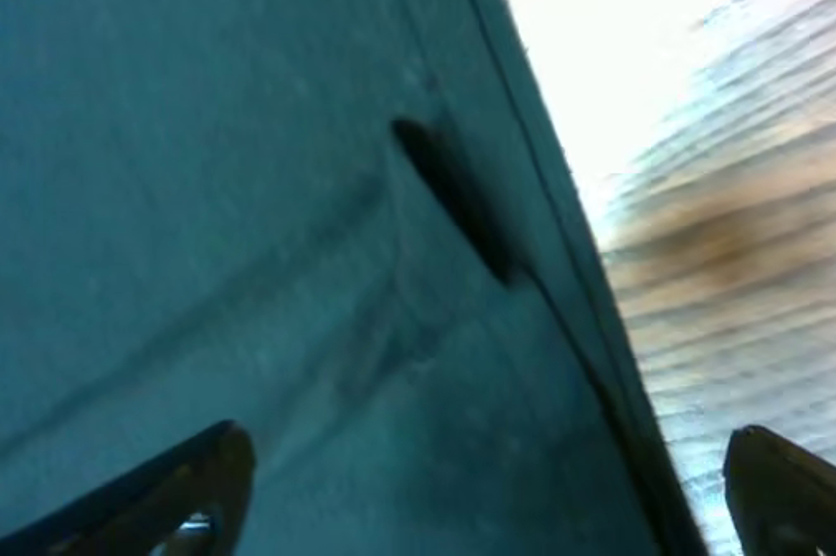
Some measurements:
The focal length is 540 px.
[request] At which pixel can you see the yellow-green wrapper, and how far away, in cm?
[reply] There isn't a yellow-green wrapper in this view.
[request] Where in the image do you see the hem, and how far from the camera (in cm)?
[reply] (542, 276), 14.3cm
